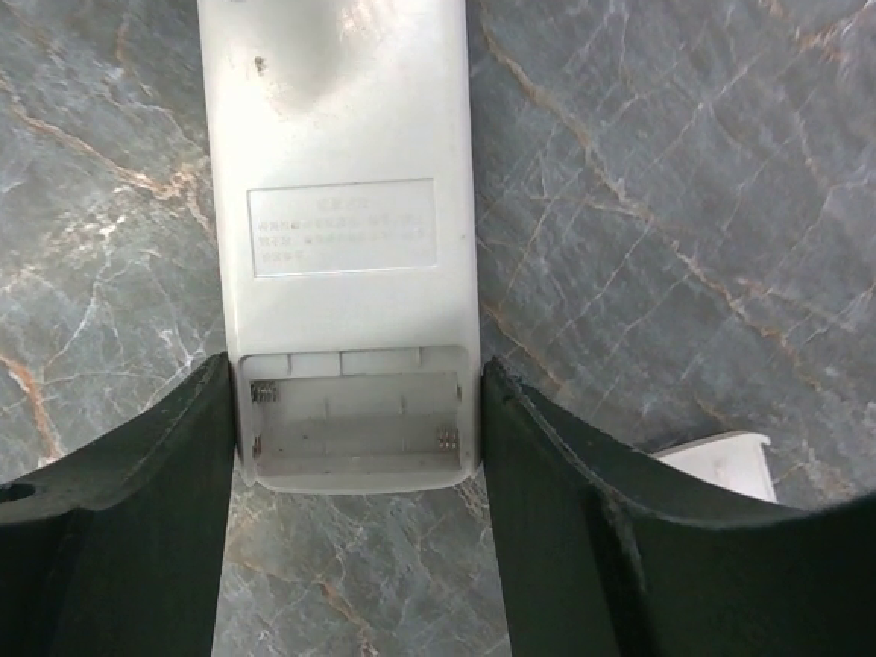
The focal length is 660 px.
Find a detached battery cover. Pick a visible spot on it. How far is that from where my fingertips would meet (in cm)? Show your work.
Where the fingertips would meet: at (361, 369), depth ~ 15.0 cm
Detached battery cover: at (333, 46), depth ~ 13.0 cm
Forward = object depth - fingertip depth = 13.0 - 15.0 = -2.0 cm
Right of the fingertips ~ -0.5 cm
Down from the fingertips ~ -6.6 cm
Total distance = sqrt(forward**2 + right**2 + down**2) = sqrt((-2.0)**2 + (-0.5)**2 + (-6.6)**2) = 6.9 cm
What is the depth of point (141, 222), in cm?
17.2
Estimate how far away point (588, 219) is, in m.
0.17
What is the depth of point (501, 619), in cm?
17.9
